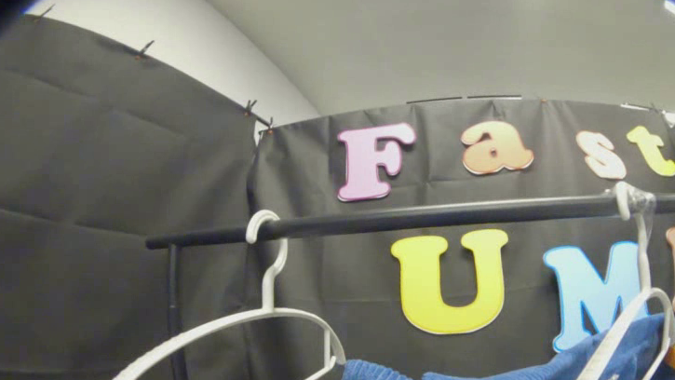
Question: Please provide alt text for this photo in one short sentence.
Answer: White hangers and blue fabric are seen at a black clothes rail before a dark backdrop with colourful letters.

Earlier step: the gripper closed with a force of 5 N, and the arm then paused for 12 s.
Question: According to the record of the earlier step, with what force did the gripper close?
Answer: 5 N

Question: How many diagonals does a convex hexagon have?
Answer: Nine diagonals

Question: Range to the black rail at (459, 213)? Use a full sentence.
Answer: The photo places the black rail at (459, 213) at a depth of 199 mm.

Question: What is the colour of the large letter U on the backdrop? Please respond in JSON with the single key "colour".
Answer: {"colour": "yellow"}

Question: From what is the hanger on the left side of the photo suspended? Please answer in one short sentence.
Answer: The hanger is suspended from a black horizontal rail.

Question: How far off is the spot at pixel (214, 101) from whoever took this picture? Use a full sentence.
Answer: Along the camera's viewing axis, the spot at pixel (214, 101) is 1120 mm out.

